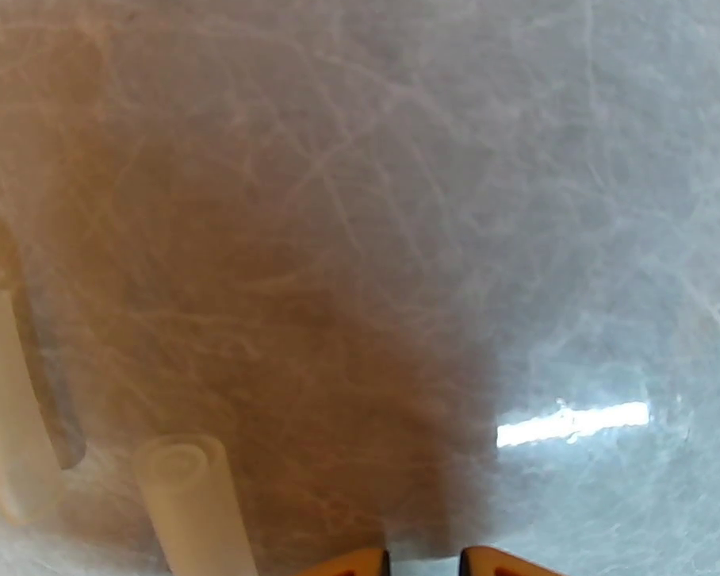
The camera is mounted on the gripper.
Prompt: Find the depth of the spot at pixel column 92, row 14. Answer in a sentence.
Response: The camera's distance to the spot at pixel column 92, row 14 comes out to 60mm.

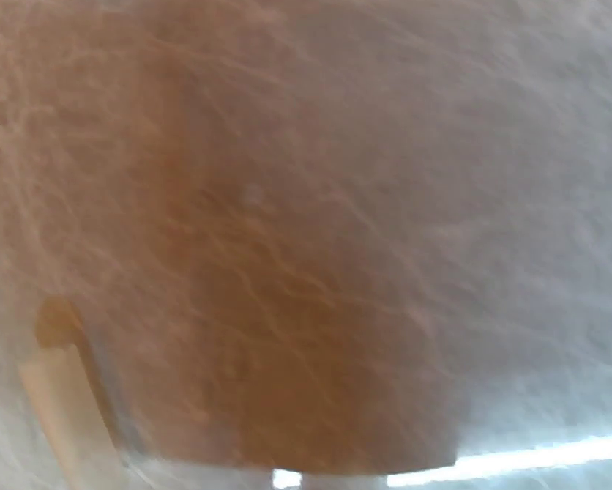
Prompt: Find the depth of the loose cap located at column 71, row 413. Answer in a sentence.
Response: The camera's distance to the loose cap located at column 71, row 413 comes out to 97mm.

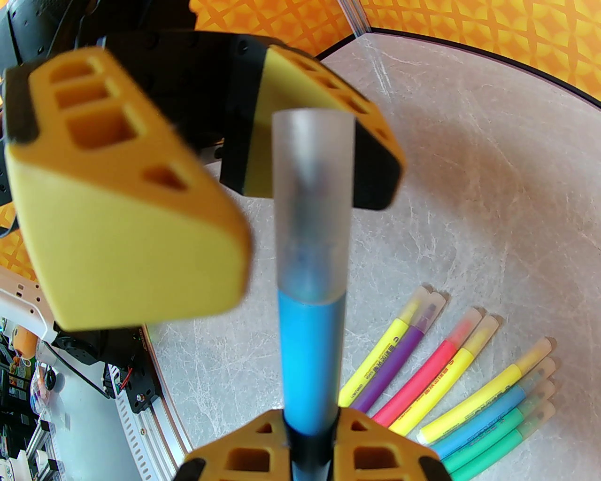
Prompt: Find the depth of the blue pen located at column 310, row 351. Answer in a sentence.
Response: The camera's distance to the blue pen located at column 310, row 351 comes out to 62mm.

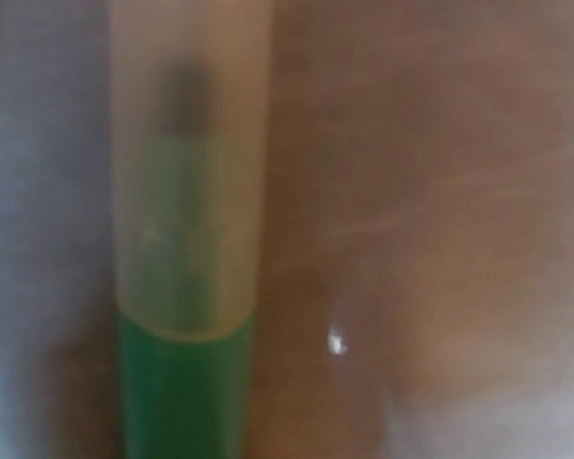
Prompt: Find the depth of the green plastic marker pen located at column 184, row 408. Answer in a sentence.
Response: The camera's distance to the green plastic marker pen located at column 184, row 408 comes out to 75mm.

